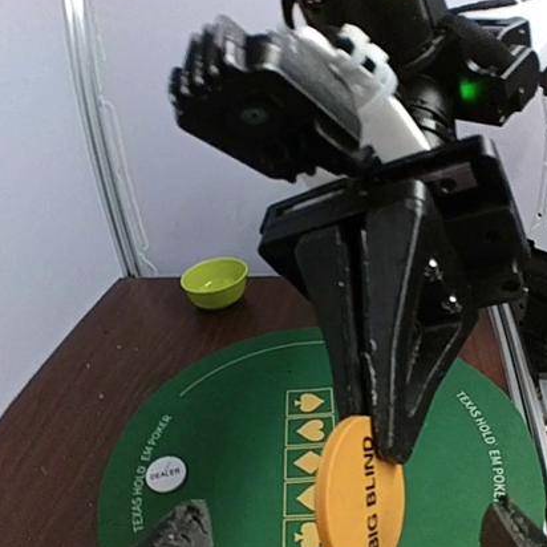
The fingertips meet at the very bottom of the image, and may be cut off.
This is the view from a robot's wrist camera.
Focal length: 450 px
How far off are the gripper fingertips from the white dealer disc? Reply in plain English. Answer: Distance is 16.3 inches.
